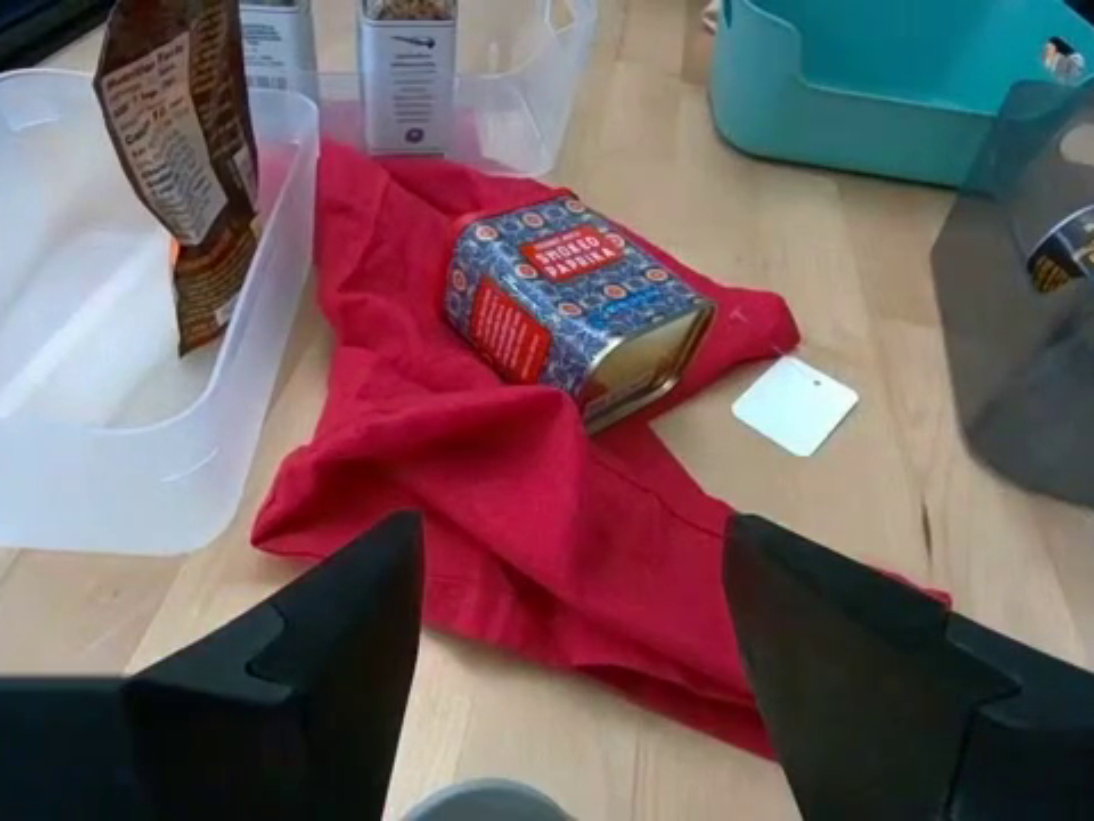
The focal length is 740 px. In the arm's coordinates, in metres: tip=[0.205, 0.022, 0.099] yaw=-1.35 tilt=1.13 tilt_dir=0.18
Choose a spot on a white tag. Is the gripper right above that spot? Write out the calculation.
White tag: at (796, 402)
Where the gripper would land: (491, 795)
Gap right in the image: about 0.124 m
Gap up in the image: about 0.151 m
Image right, in the arm's axes = (cos(yaw), sin(yaw)) = (cos(-1.35), sin(-1.35)) = (0.219, -0.976)
Image up, in the arm's axes = (-sin(yaw), cos(yaw)) = (0.976, 0.219)
Move = gap right * image right + gap up * image up = 0.124 * (0.219, -0.976) + 0.151 * (0.976, 0.219) = (0.175, -0.088) m
New position = tip + move = (0.205, 0.022) + (0.175, -0.088) = (0.380, -0.066) m
Distance to move = sqrt(0.175^2 + (-0.088)^2) = 0.196 m
Lined up (within 0.02 m)? 0.196 >= 0.02, so no
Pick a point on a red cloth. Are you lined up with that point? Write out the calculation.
Red cloth: at (575, 525)
Where the gripper would land: (491, 795)
Gap right in the image: about 0.020 m
Gap up in the image: about 0.058 m
Image right, in the arm's axes = (cos(yaw), sin(yaw)) = (cos(-1.35), sin(-1.35)) = (0.219, -0.976)
Image up, in the arm's axes = (-sin(yaw), cos(yaw)) = (0.976, 0.219)
Move = gap right * image right + gap up * image up = 0.020 * (0.219, -0.976) + 0.058 * (0.976, 0.219) = (0.061, -0.007) m
New position = tip + move = (0.205, 0.022) + (0.061, -0.007) = (0.266, 0.015) m
Distance to move = sqrt(0.061^2 + (-0.007)^2) = 0.061 m
Lined up (within 0.02 m)? 0.061 >= 0.02, so no
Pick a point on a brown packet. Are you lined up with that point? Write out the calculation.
Brown packet: at (169, 69)
Where the gripper would land: (491, 795)
Gap right in the image: about -0.109 m
Gap up in the image: about 0.175 m
Image right, in the arm's axes = (cos(yaw), sin(yaw)) = (cos(-1.35), sin(-1.35)) = (0.219, -0.976)
Image up, in the arm's axes = (-sin(yaw), cos(yaw)) = (0.976, 0.219)
Move = gap right * image right + gap up * image up = -0.109 * (0.219, -0.976) + 0.175 * (0.976, 0.219) = (0.147, 0.145) m
New position = tip + move = (0.205, 0.022) + (0.147, 0.145) = (0.352, 0.167) m
Distance to move = sqrt(0.147^2 + 0.145^2) = 0.206 m
Lined up (within 0.02 m)? 0.206 >= 0.02, so no
